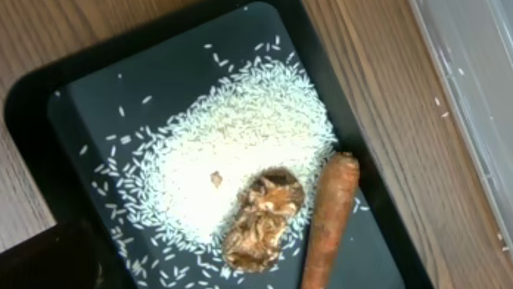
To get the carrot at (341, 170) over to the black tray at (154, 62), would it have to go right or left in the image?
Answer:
Left.
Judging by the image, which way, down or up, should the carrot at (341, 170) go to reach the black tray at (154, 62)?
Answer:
Up.
